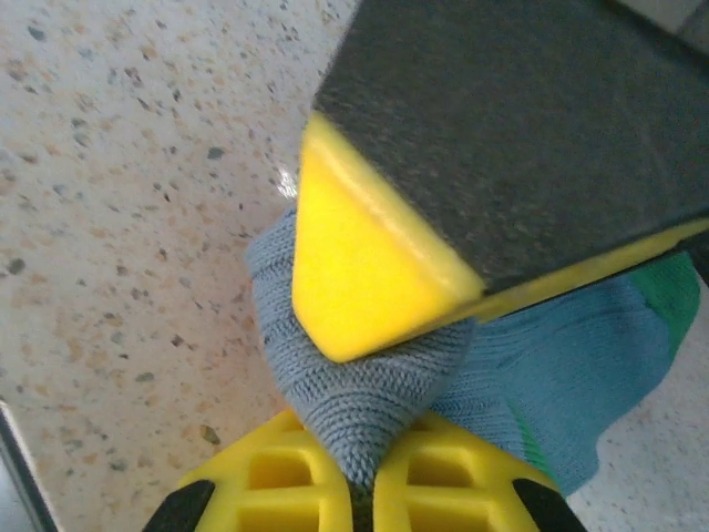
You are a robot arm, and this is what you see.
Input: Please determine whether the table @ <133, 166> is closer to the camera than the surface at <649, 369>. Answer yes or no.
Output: Yes.
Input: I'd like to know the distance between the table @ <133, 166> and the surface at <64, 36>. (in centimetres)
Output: 3.7cm.
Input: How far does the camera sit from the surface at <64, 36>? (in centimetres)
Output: 10.7cm.
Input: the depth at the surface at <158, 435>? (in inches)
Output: 3.7in.
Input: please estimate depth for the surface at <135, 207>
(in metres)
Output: 0.104m.
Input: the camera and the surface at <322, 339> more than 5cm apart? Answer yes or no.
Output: Yes.
